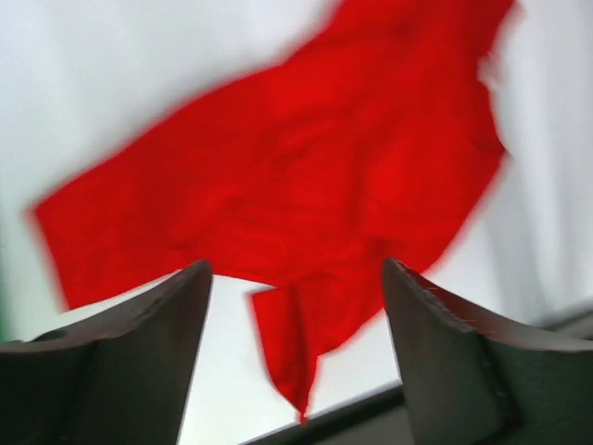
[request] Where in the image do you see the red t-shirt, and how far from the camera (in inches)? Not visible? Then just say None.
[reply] (306, 158), 14.7 inches
